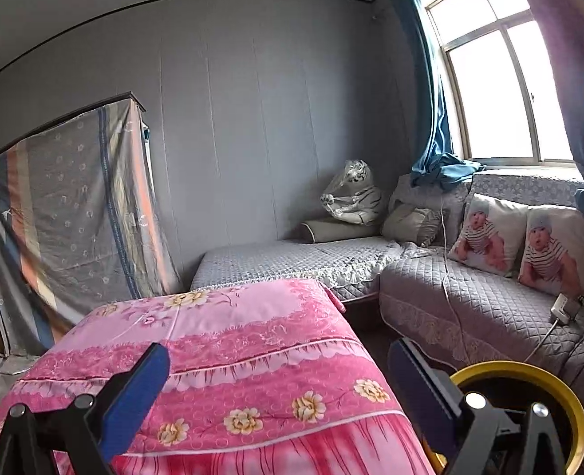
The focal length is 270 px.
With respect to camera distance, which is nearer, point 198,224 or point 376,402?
point 376,402

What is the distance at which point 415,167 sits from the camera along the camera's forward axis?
1703mm

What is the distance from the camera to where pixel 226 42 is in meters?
1.822

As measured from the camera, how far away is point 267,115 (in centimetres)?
201.0

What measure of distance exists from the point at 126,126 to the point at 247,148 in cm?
93.9

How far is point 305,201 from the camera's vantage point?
217.6 centimetres

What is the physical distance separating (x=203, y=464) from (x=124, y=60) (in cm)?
259.6

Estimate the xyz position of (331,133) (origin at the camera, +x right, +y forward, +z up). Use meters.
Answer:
(0.333, 2.159, 0.878)

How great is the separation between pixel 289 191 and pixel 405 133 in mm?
1304

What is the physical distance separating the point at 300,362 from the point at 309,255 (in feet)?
3.932

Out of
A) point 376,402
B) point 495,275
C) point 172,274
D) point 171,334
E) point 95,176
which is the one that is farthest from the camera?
point 172,274

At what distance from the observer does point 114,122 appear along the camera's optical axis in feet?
4.203

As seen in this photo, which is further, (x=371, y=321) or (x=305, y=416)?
(x=371, y=321)

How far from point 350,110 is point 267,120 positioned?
2.418 feet

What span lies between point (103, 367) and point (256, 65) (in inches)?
89.40

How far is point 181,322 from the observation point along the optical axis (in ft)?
1.832

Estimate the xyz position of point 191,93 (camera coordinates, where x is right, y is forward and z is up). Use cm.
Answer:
(-76.0, 182.1, 115.3)

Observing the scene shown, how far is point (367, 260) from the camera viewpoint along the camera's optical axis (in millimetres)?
1346

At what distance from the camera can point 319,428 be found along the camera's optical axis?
0.780 feet

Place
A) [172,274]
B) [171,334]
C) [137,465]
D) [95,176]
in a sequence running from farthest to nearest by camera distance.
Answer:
[172,274] > [95,176] > [171,334] > [137,465]

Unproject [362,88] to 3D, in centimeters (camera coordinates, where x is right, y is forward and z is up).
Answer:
(65.2, 217.1, 136.9)

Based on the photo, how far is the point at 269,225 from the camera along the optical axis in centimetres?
212.9

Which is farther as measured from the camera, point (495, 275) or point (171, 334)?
point (495, 275)
